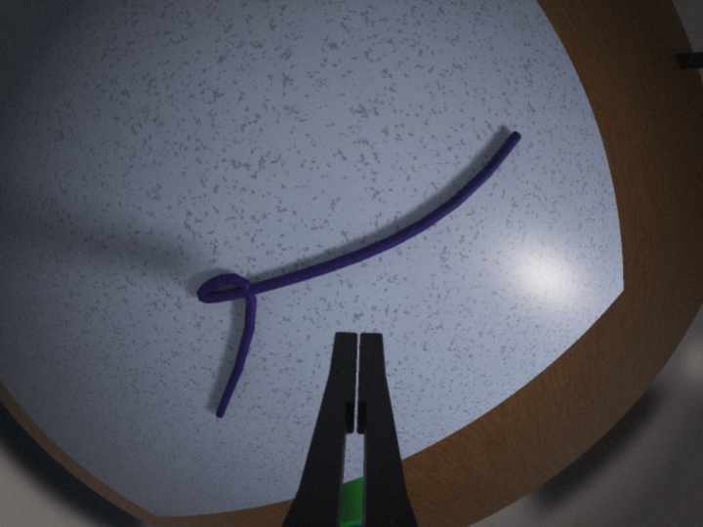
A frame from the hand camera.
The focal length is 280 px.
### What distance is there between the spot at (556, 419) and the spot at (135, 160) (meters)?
approx. 2.688 m

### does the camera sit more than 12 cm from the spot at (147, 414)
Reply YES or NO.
YES

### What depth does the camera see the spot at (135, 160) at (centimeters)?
approx. 11.2 cm

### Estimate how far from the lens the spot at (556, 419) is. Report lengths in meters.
approx. 1.603 m

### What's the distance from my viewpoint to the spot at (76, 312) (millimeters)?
approx. 133 mm

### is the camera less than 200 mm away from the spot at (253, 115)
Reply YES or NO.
YES

